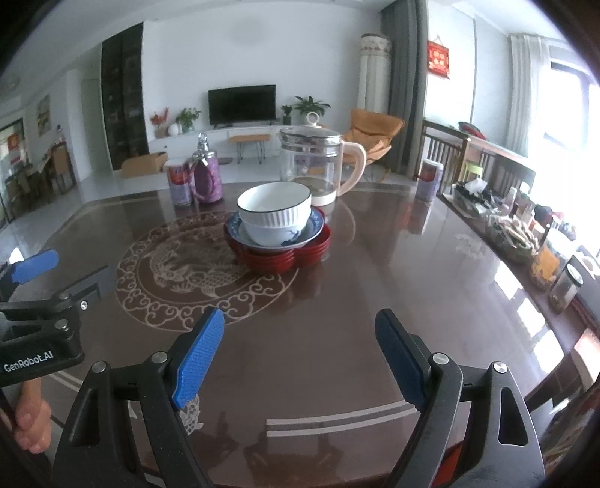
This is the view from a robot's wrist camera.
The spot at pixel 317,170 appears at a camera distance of 51.8 cm.
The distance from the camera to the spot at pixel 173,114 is 244.6 cm.
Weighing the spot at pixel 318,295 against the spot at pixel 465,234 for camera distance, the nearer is the spot at pixel 318,295.
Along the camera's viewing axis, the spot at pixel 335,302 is 32.5 cm out.
